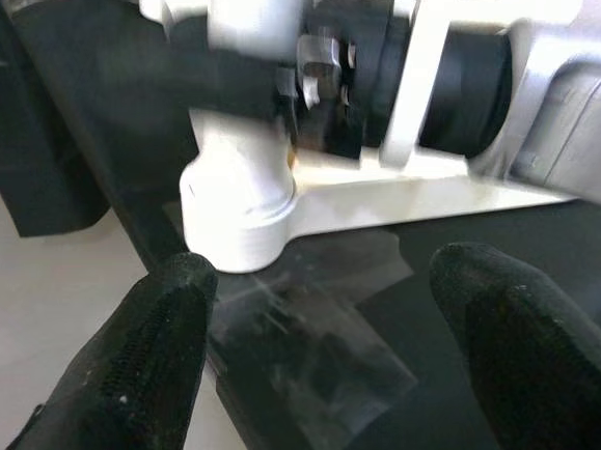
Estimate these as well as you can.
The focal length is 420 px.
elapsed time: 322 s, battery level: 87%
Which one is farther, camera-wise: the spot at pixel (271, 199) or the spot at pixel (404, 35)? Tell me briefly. The farther one is the spot at pixel (271, 199).
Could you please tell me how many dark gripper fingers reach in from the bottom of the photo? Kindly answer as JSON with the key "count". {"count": 2}
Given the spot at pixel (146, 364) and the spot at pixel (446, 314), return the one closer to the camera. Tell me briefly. I'd say the spot at pixel (146, 364).
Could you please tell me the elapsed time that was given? The elapsed time given is 322 seconds.
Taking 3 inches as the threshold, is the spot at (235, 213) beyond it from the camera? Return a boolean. True
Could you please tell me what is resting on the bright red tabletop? The tabletop is actually black rather than red, and a white device with black parts is on it.
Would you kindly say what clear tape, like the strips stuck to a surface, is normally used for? Sticking or holding things in place.
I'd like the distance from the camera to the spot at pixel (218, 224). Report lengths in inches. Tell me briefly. About 8.0 inches.
